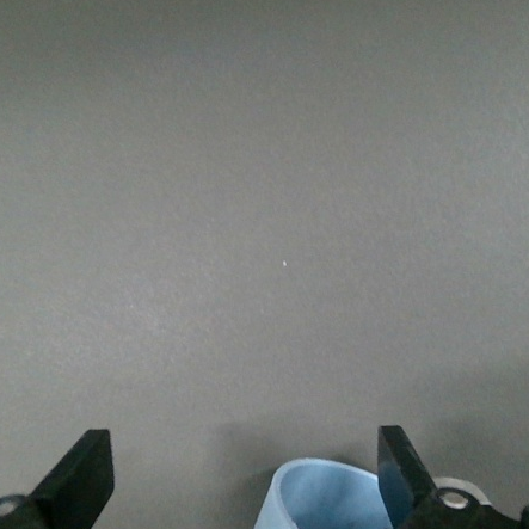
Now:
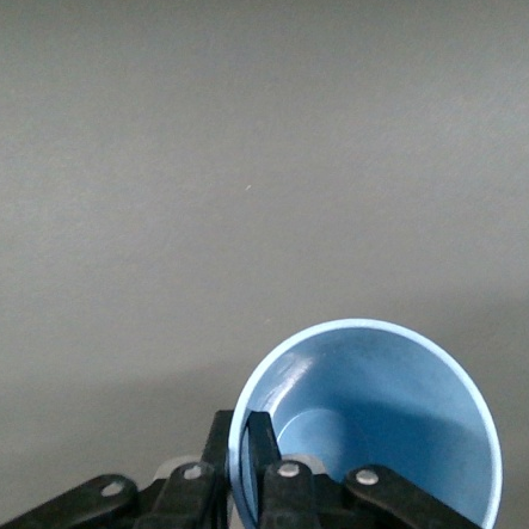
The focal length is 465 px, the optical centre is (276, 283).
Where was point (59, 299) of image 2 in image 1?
[28, 443]
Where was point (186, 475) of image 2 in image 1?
on the gripper
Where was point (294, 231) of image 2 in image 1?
[360, 315]
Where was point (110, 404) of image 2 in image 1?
out of view
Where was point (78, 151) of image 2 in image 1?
[55, 235]
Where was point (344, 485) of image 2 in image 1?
on the gripper
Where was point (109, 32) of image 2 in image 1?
[92, 85]
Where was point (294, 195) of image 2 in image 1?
[354, 259]
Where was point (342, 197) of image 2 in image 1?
[433, 254]
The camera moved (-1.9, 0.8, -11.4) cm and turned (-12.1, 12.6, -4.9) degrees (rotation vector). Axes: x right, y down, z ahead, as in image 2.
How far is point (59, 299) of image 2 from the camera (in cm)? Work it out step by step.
Same point in image 1: (28, 443)
Lens distortion: small
Without the rotation = (28, 443) rotated by (12.1, -12.6, 4.9) degrees = (-117, 327)
Shift in x = -117 − 59 = -176 px
Pixels from centre = -117 − 276 = -393 px
Depth = (focal length × move right − pixels from centre × move ahead) ÷ shift = (465 × (-1.9) − (-393) × (-11.4)) ÷ (-176) = (-883.5 − 4480.2) ÷ (-176) = -5363.7 ÷ (-176) = 30.5 cm
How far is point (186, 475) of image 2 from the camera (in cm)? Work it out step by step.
Same point in image 1: it moves with the camera, so can't triangulate
Depth by eye ≈ 11.6 cm
